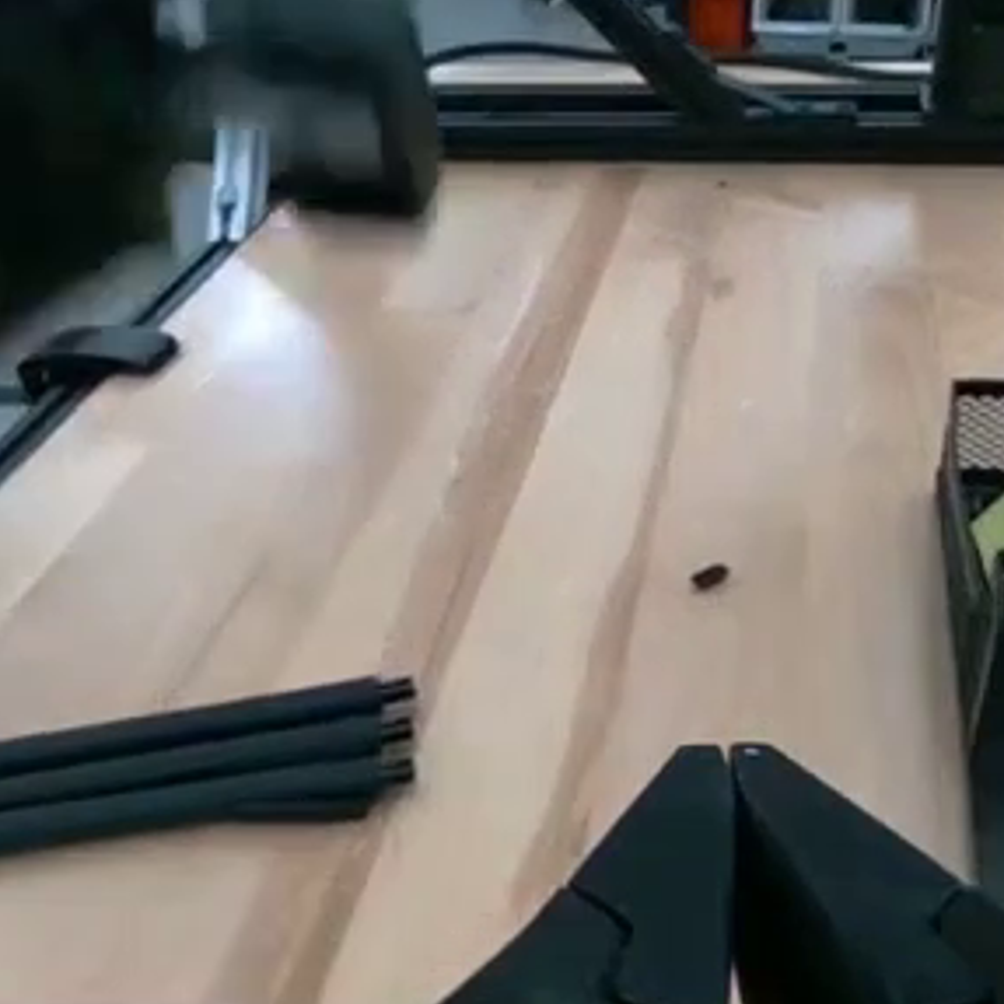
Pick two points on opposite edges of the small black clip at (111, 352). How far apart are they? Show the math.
True size: about 6.0 cm
Opposite edges: (18, 372), (172, 339)
Apparent size = sqrt((172 - 18)^2 + (372 - 339)^2) = 157 px
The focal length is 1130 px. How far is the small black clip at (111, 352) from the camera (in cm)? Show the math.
Depth = focal length * true size / apparent size = 1130 * 6.0 / 157 = 43.2 cm
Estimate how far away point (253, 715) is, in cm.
28.7
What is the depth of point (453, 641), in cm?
31.3
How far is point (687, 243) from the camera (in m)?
0.508
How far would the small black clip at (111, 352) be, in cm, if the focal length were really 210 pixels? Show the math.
Depth = focal length * true size / apparent size = 210 * 6.0 / 157 = 8.0 cm
